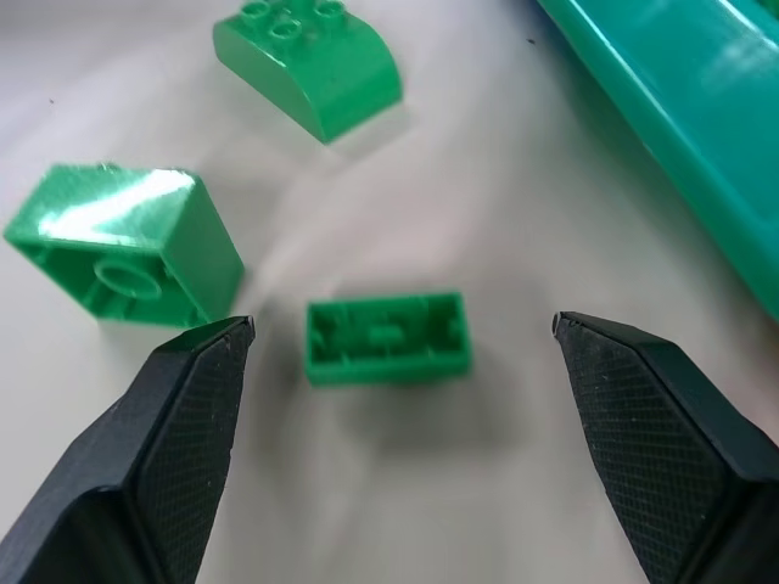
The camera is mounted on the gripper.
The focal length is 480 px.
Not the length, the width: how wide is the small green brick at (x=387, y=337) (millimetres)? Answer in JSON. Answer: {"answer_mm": 18}
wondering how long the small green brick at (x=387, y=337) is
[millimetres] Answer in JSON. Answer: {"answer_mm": 33}
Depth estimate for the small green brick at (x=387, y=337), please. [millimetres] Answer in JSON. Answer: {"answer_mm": 101}
